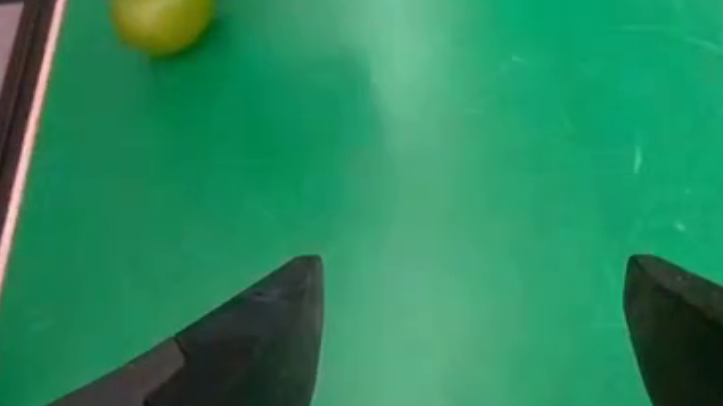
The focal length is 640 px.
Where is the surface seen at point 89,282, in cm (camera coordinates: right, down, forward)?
(-12.8, 3.8, 32.2)

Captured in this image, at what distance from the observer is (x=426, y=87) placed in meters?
0.334

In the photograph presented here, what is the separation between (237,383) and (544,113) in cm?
27.4

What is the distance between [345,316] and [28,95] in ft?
0.750

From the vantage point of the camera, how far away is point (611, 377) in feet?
0.850

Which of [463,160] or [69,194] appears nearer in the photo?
[463,160]

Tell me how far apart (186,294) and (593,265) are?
188 mm

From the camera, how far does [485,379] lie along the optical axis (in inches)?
10.58

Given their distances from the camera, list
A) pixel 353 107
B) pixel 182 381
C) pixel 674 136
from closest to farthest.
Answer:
1. pixel 182 381
2. pixel 674 136
3. pixel 353 107

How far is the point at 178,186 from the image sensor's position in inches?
13.24

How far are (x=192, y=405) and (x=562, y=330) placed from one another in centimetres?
23.4

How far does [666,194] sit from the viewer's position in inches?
11.28

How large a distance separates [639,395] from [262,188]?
0.197 m

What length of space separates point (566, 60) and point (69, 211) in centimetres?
26.6

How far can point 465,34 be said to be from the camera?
344 millimetres

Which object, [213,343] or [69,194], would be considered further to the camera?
[69,194]

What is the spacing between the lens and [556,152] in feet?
1.004

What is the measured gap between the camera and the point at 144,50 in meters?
0.346

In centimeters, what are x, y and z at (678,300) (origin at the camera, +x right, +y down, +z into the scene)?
(4.3, 1.3, 8.4)

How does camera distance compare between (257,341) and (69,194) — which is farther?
(69,194)

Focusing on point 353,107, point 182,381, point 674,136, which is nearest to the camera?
point 182,381

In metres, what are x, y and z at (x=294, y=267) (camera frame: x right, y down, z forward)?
(-0.010, 0.010, 0.103)

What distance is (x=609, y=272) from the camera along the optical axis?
0.277 m
